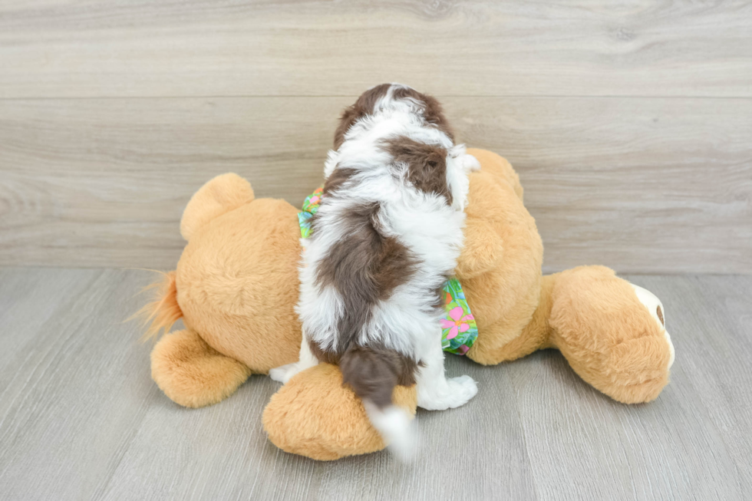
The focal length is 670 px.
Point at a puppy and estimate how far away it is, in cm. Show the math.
Location: (386, 255)
Edges: (392, 449), (395, 84)
Apparent size = sqrt((395 - 392)^2 + (449 - 84)^2) = 365 px
Real size: about 28.5 cm
Distance from the camera = focal length * real size / apparent size = 670 * 28.5 / 365 = 52.3 cm
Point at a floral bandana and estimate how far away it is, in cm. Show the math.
Location: (451, 292)
Edges: (304, 203), (477, 337)
Apparent size = sqrt((477 - 304)^2 + (337 - 203)^2) = 219 px
Real size: about 19.1 cm
Distance from the camera = focal length * real size / apparent size = 670 * 19.1 / 219 = 58.4 cm
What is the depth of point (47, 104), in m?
0.73
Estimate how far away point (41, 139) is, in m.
0.75
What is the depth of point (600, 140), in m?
0.71
